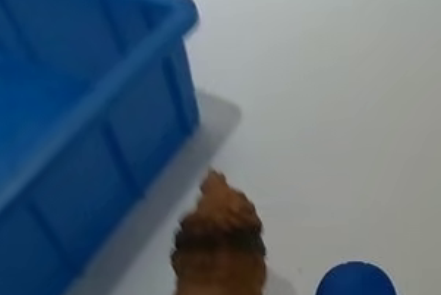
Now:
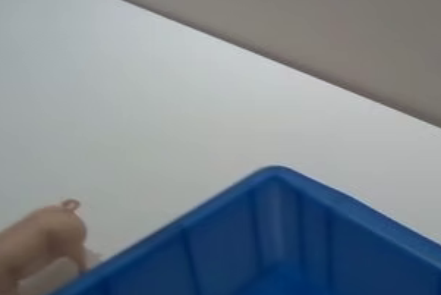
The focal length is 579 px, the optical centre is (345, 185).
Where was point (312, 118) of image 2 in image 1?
out of view
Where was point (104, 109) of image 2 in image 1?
out of view
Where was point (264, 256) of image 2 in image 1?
out of view
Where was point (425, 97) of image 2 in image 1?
out of view
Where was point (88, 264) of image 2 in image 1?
out of view
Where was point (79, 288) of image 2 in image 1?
out of view
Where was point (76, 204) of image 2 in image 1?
out of view
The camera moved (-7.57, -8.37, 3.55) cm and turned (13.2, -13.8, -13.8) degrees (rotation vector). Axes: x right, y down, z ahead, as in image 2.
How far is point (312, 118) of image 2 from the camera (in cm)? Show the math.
Same point in image 1: out of view, so can't triangulate
Depth by eye ≈ 50.6 cm
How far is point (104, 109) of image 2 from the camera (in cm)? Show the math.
Same point in image 1: out of view, so can't triangulate
Depth by eye ≈ 51.9 cm
